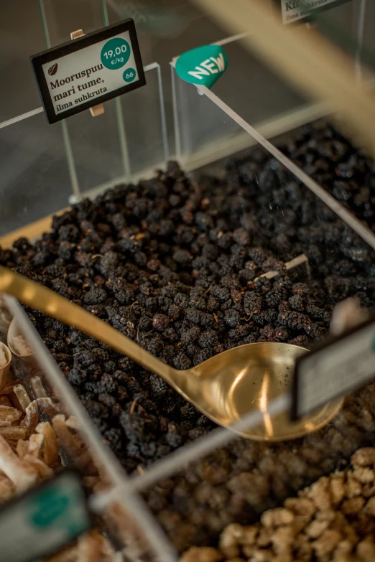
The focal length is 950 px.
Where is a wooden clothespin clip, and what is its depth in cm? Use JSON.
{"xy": [100, 105], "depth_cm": 77.6}
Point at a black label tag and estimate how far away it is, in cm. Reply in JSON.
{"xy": [89, 70], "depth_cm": 73.6}
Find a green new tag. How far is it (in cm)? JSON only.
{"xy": [202, 65], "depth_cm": 78.2}
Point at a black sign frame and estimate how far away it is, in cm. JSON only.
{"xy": [79, 47], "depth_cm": 72.0}
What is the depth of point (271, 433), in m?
0.603
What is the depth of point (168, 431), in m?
0.629
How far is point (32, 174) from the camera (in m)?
0.800
